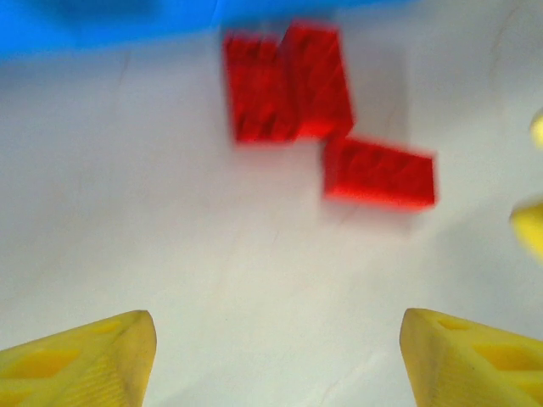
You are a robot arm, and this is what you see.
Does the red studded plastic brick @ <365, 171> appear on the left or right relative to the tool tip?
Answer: right
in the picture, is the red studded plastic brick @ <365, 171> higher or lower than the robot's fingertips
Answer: higher
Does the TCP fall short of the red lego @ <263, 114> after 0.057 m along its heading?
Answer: yes
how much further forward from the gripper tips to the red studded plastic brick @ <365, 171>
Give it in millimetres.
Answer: about 100 mm
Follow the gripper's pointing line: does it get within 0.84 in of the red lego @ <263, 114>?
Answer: no
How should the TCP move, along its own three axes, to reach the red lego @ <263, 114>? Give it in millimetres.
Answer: 7 mm to the left, 39 mm up, 107 mm forward
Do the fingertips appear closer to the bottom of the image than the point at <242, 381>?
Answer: no
